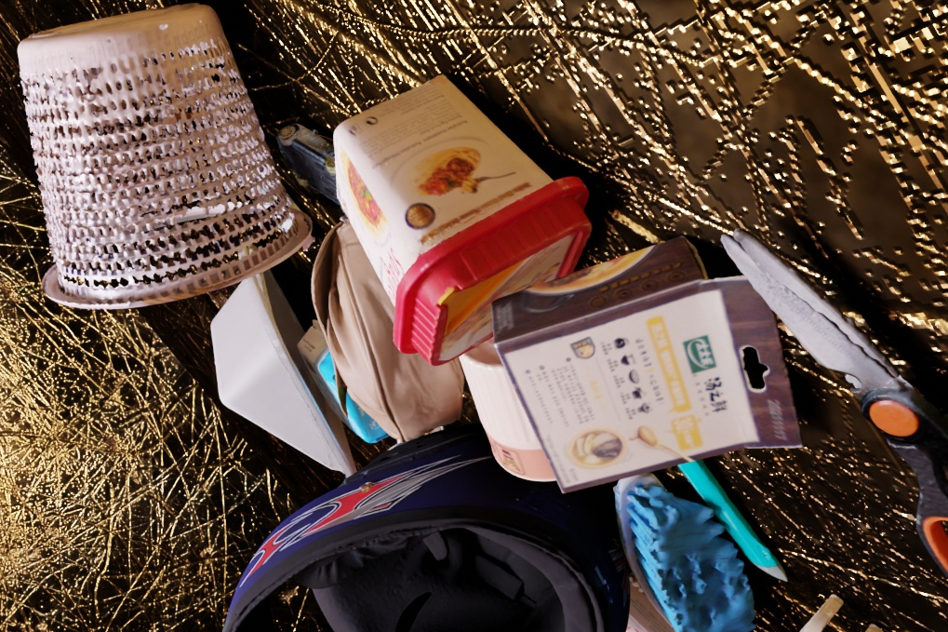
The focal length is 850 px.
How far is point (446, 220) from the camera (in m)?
0.423
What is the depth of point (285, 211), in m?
0.804
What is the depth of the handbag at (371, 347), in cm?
65.0
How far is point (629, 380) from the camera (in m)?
0.409
